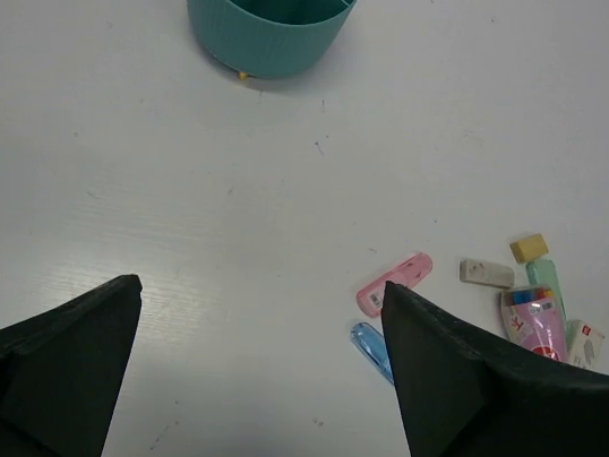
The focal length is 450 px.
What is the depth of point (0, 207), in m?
0.350
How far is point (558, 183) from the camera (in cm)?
48.8
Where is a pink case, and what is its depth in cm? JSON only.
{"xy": [410, 272], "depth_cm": 41.1}
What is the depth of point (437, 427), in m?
0.096
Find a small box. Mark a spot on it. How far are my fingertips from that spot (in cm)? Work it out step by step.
Where the fingertips would meet: at (258, 289), depth: about 14.9 cm
Small box: at (529, 249), depth: about 44.5 cm
Forward = object depth - fingertip depth = 44.5 - 14.9 = 29.6 cm
Right of the fingertips: about 26.1 cm
Down from the fingertips: about -0.7 cm
Distance = sqrt(forward^2 + right^2 + down^2) = sqrt(29.6^2 + 26.1^2 + (-0.7)^2) = 39.5 cm
